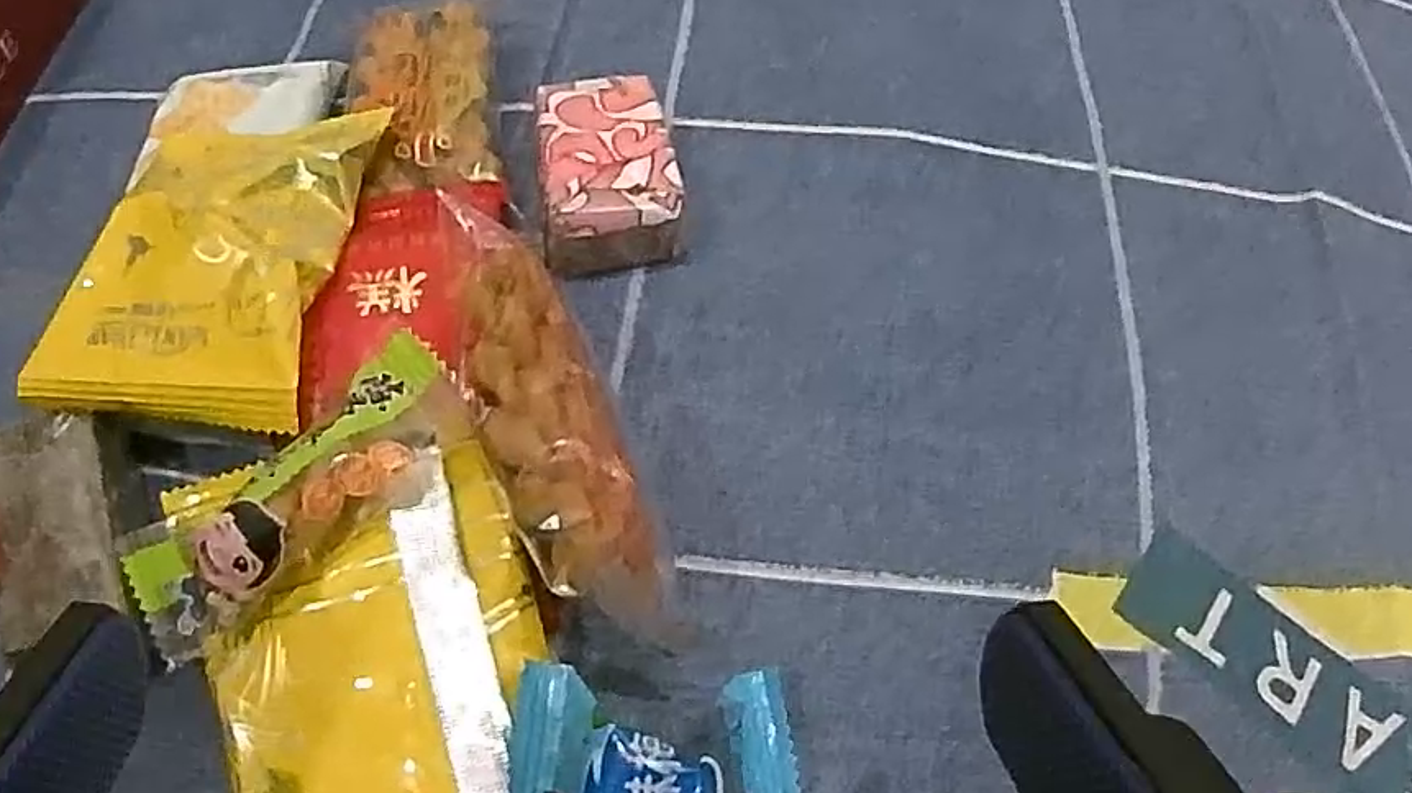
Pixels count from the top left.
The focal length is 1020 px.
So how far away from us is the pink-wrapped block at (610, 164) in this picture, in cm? Around 23.7 cm.
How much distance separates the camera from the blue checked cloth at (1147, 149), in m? Around 0.253 m.
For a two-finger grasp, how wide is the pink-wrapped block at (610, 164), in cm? Around 3.3 cm.
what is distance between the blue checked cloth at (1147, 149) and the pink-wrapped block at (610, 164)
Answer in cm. Around 15.7 cm.
